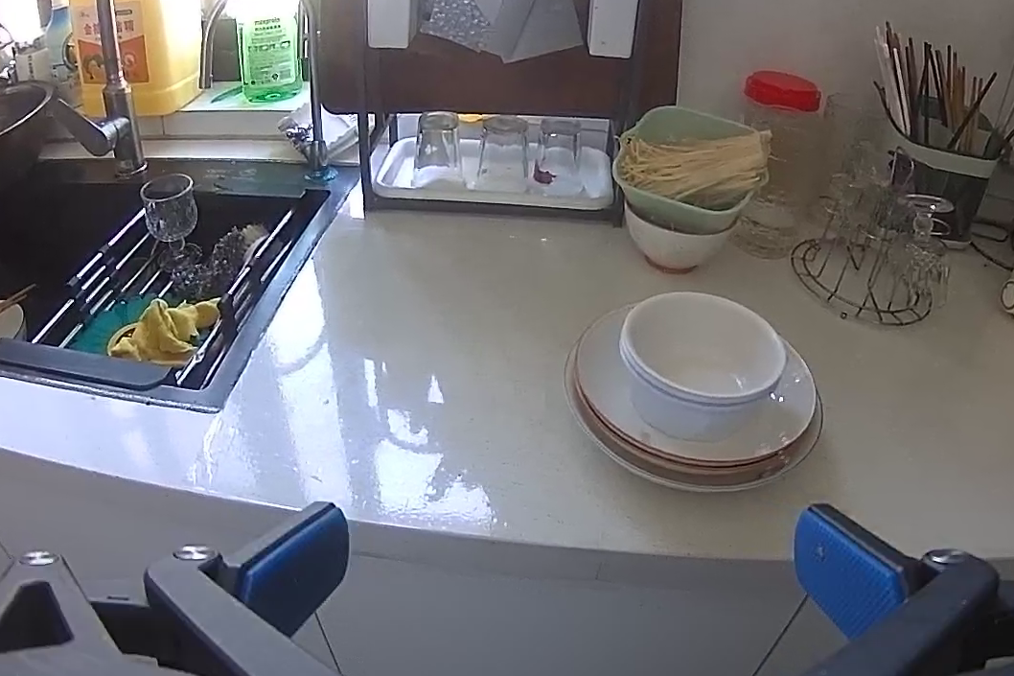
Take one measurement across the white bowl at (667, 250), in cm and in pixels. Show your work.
Physical span ≈ 8.8 cm
Opposite edges: (629, 235), (713, 255)
Apparent span = √((713 - 629)² + (255 - 235)²) = 86 px
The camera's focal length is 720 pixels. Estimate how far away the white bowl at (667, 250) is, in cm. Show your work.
Depth = focal length · physical span / apparent span = 720 · 8.8 / 86 = 73.7 cm
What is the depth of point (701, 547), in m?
0.489
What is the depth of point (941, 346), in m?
0.712
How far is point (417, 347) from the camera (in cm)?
62.8
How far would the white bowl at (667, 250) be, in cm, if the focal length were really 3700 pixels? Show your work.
Depth = focal length · physical span / apparent span = 3700 · 8.8 / 86 = 378.6 cm
